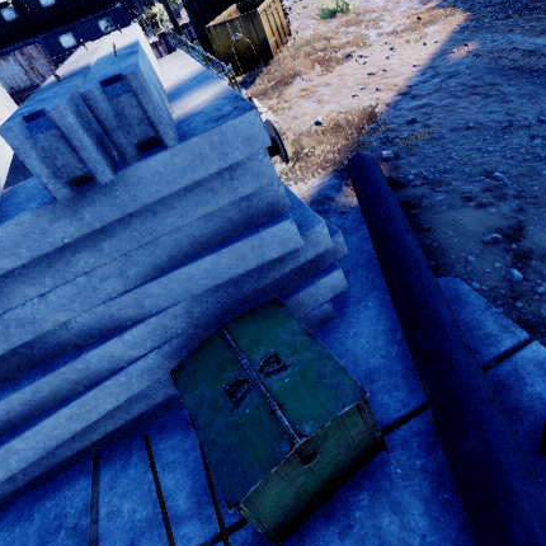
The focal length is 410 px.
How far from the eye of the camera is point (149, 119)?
2.74 meters

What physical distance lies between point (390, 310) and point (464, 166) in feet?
8.98

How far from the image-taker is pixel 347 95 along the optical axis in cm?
906

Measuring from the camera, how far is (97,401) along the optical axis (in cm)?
375

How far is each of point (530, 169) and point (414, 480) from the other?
4096 mm

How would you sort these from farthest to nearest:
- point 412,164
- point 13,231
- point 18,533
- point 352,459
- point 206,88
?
point 412,164, point 18,533, point 206,88, point 352,459, point 13,231

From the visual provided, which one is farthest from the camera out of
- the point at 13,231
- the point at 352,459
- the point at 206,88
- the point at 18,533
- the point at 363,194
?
the point at 363,194

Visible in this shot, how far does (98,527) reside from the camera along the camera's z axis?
376 cm

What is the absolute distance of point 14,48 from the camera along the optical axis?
2902cm

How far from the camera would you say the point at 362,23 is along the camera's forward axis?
46.1 feet

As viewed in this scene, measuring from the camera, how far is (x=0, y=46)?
3268 cm

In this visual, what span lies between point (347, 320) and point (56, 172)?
2919mm

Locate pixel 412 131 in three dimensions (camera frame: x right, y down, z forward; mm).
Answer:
(2458, -2496, 6750)

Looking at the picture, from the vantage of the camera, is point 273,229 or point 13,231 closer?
point 13,231

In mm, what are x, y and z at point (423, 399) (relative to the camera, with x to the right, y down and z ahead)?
(1287, 1061, 3381)

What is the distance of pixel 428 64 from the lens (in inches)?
345

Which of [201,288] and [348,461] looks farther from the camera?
[201,288]

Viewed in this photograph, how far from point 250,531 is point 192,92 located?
3.74 m

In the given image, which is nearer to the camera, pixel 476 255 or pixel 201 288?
pixel 201 288

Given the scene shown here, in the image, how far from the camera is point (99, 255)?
10.5ft

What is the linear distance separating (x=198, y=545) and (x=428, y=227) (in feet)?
12.7

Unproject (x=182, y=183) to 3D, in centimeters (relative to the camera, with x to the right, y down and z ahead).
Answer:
(-64, -66, 302)

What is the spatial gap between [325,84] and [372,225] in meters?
6.97
